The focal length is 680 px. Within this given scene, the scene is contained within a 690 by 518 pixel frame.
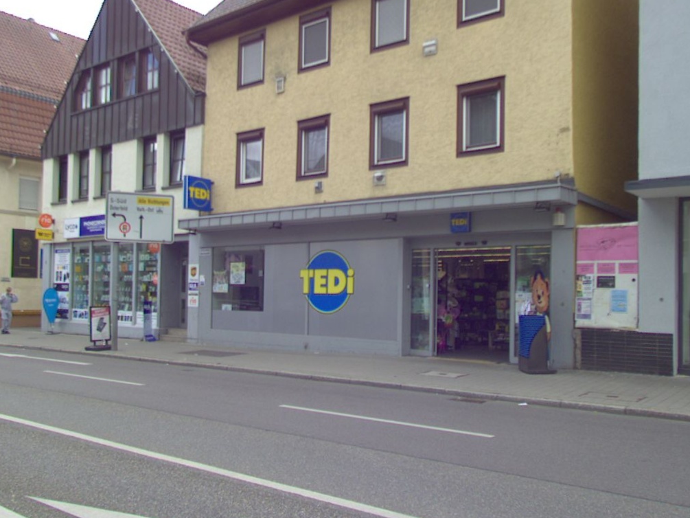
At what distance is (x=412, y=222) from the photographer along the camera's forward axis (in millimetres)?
15275

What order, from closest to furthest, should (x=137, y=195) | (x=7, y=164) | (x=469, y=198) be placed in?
1. (x=469, y=198)
2. (x=137, y=195)
3. (x=7, y=164)

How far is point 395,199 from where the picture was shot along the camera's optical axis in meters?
15.5

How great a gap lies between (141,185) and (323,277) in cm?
816

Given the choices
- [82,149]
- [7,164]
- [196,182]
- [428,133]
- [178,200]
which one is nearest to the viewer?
[428,133]

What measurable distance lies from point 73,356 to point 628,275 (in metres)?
13.0

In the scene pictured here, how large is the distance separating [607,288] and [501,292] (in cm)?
468

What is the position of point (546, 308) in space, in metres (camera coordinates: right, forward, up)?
(3.63, 12.78, -0.88)

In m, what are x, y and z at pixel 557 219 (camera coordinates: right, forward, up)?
(3.94, 13.20, 0.70)

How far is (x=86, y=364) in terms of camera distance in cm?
1482

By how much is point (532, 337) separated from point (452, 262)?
7.49 metres

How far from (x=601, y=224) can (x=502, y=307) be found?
386cm

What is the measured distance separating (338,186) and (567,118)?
5436mm

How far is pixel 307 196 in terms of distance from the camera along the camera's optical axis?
1720 centimetres

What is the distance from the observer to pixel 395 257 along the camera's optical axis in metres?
15.5

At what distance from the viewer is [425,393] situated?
10949mm

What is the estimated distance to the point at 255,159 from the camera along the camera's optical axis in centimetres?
1888

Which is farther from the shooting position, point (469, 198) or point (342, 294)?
point (342, 294)

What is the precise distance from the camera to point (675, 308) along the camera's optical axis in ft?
40.0

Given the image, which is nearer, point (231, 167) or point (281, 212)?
point (281, 212)

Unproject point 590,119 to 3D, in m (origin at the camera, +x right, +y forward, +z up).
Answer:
(4.83, 14.12, 2.68)

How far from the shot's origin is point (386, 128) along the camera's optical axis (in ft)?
52.6

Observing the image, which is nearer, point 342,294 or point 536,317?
point 536,317
